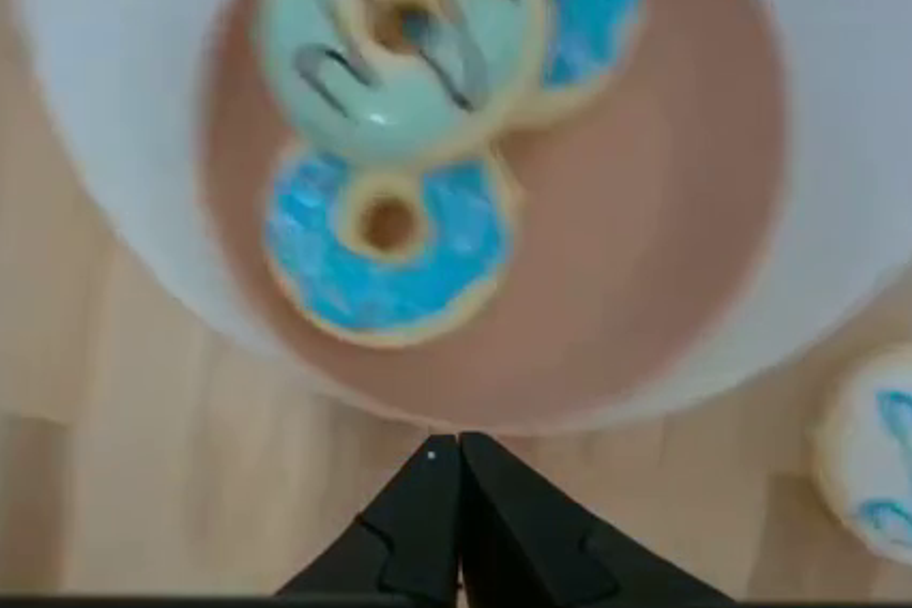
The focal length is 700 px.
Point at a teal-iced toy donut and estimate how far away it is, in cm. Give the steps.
Position in the image: (386, 240)
Opposite edges: (265, 244), (511, 253)
Size in the image = sqrt((511 - 265)^2 + (253 - 244)^2) = 246 px
Real size: about 8.0 cm
Distance from the camera = focal length * real size / size in the image = 700 * 8.0 / 246 = 22.8 cm
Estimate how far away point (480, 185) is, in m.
0.219
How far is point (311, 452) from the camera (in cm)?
26.4
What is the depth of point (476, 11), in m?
0.188
